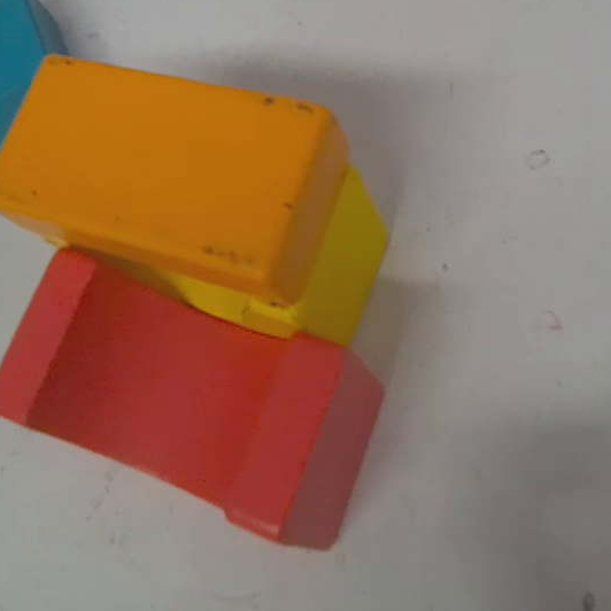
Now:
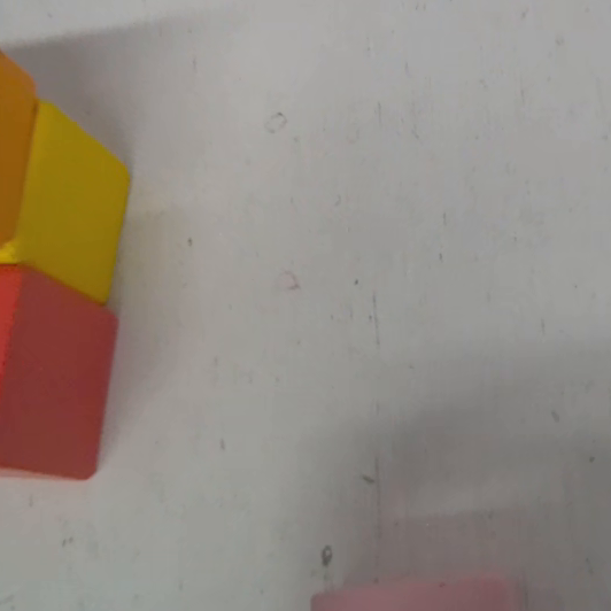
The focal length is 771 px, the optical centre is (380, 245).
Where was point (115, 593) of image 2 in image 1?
[361, 607]
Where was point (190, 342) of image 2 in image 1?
[444, 369]
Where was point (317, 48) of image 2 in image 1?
[582, 91]
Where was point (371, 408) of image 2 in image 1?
out of view
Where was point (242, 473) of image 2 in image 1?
[499, 509]
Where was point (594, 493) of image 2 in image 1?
out of view
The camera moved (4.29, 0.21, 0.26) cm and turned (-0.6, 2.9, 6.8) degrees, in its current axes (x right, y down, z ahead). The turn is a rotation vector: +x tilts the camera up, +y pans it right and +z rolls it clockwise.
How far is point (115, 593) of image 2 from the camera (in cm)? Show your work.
Same point in image 1: (361, 607)
Lens distortion: small, but non-square pixels can throw off triangulation
Depth ≈ 13.3 cm
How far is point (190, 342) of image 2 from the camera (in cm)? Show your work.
Same point in image 1: (444, 369)
Lens distortion: small, but non-square pixels can throw off triangulation
Depth ≈ 14.4 cm
